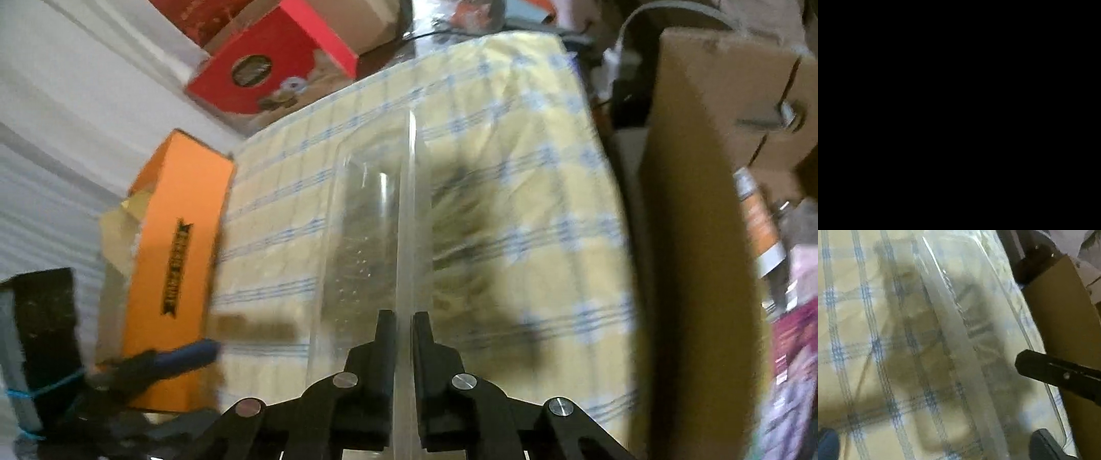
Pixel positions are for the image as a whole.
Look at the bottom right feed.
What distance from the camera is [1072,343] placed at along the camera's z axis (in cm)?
29.3

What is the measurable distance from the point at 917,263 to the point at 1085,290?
207 millimetres

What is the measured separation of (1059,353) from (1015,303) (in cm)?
9.7

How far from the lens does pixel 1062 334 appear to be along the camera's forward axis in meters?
0.306

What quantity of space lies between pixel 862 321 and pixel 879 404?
63 mm

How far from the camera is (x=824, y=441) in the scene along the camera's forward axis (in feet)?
0.258

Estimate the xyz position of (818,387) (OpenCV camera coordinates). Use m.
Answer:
(-0.090, 0.026, 0.136)

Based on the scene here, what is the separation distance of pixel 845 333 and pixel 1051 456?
148 millimetres

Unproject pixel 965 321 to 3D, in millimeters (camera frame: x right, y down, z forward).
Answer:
(5, -22, 223)

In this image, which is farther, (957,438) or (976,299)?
(976,299)

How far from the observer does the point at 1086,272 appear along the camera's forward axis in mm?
351

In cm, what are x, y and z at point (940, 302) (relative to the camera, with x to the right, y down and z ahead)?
(-1.7, -3.8, 21.6)

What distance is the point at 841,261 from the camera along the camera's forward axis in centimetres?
17.9

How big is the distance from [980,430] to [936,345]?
77 millimetres

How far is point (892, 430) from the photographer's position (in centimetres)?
15.2

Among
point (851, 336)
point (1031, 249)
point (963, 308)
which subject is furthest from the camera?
point (1031, 249)

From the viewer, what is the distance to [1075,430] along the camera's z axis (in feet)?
0.905

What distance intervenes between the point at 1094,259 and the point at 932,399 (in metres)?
1.344

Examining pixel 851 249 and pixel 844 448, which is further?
pixel 851 249

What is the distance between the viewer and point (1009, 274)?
0.293 metres

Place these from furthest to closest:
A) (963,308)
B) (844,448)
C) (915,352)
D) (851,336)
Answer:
(963,308), (915,352), (851,336), (844,448)

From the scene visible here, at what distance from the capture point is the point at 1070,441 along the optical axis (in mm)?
241

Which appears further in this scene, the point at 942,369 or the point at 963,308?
the point at 963,308
